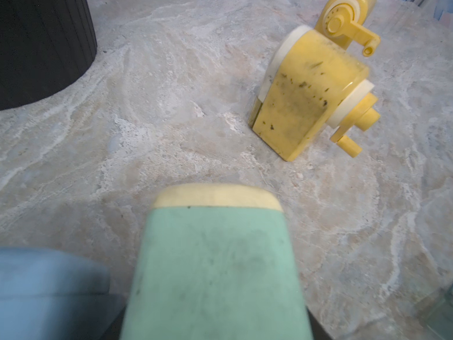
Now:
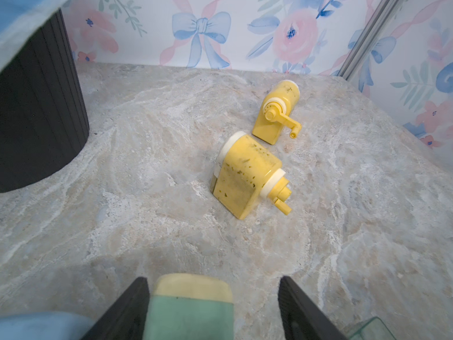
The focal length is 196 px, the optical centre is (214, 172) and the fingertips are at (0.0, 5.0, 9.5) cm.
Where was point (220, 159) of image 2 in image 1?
[273, 70]
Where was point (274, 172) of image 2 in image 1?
[360, 83]
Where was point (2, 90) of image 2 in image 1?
out of view
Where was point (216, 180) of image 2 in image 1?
[260, 106]
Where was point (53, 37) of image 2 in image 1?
out of view
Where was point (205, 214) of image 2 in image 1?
[242, 152]
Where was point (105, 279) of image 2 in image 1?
[120, 218]
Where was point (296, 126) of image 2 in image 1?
[373, 39]
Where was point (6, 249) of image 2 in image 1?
[0, 175]
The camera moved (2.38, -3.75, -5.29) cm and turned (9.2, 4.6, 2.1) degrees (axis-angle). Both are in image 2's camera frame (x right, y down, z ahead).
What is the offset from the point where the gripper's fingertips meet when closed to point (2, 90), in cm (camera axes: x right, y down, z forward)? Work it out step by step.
Same point in image 1: out of view, so can't triangulate
Estimated depth ~ 16.0 cm
Right of the camera ~ -17.4 cm
Down from the camera ~ -6.3 cm
Offset = (right, down, depth) - fingertips = (-17.4, -6.3, 16.0) - (0.0, 5.0, 9.5) = (-17.4, -11.3, 6.5) cm
Would the fingertips close on that exact spot? no
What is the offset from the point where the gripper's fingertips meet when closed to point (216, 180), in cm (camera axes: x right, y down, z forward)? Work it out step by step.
Same point in image 1: (260, 106)
Lens distortion: small, but non-square pixels can throw off triangulation
Estimated depth ~ 24.3 cm
Right of the camera = (x - centre x) * depth / focal length = (216 - 214) * 24.3 / 196 = 0.2 cm
Down from the camera = (y - centre y) * depth / focal length = (180 - 172) * 24.3 / 196 = 1.0 cm
Offset = (right, down, depth) - fingertips = (0.2, 1.0, 24.3) - (0.0, 5.0, 9.5) = (0.2, -4.0, 14.8) cm
Would the fingertips close on that exact spot? no
